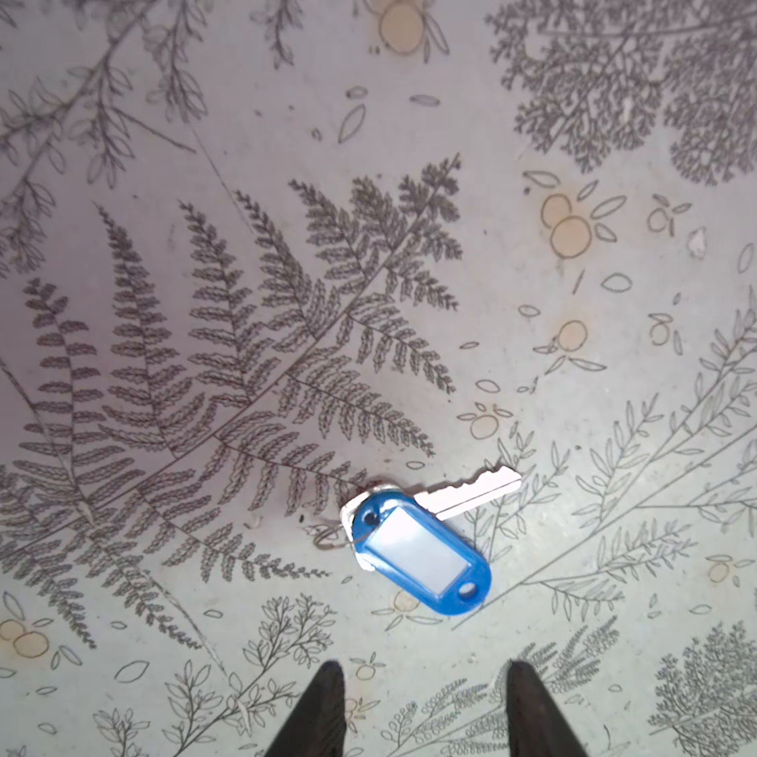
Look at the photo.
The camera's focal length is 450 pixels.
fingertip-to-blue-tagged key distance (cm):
4.3
